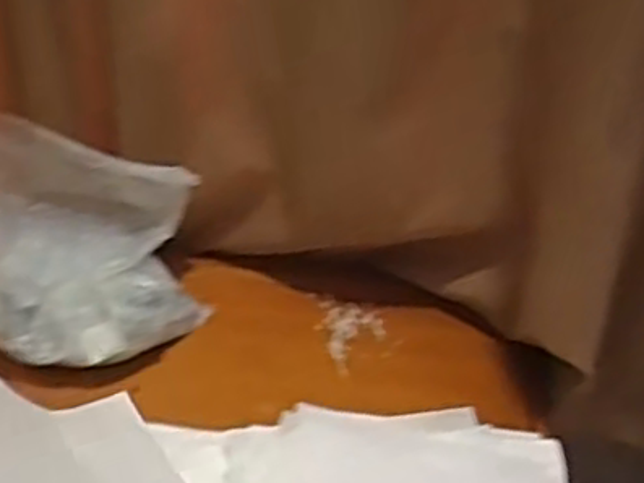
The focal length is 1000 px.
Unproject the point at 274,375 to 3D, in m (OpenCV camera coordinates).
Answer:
(-0.044, 0.123, 0.924)

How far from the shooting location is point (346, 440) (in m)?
0.805

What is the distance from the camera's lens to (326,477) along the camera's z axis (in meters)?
0.785

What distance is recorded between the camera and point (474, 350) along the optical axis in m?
0.942

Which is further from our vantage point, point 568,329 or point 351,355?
point 351,355

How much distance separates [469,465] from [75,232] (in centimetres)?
38.7

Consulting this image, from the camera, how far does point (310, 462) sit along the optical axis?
79.5 cm

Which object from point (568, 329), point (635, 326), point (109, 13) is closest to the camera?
point (109, 13)

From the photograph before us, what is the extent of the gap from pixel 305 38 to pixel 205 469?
352 millimetres

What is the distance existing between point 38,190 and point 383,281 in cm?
34.9

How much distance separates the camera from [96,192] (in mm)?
883

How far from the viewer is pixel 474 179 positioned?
0.824 metres

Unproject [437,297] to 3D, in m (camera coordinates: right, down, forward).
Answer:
(0.110, 0.054, 0.974)

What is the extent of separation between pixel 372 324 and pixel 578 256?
0.256 m

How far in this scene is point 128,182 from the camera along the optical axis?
88.2cm

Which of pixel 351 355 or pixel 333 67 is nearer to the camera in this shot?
pixel 333 67

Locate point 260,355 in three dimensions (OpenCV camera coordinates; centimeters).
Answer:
(-5.8, 10.7, 93.6)

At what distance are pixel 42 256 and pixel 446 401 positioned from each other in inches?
15.22

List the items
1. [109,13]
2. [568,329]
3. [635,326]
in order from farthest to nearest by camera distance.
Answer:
1. [635,326]
2. [568,329]
3. [109,13]

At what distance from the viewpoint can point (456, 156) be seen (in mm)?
812

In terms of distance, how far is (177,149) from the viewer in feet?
2.855

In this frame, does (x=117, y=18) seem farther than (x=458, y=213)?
No

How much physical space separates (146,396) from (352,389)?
189 mm
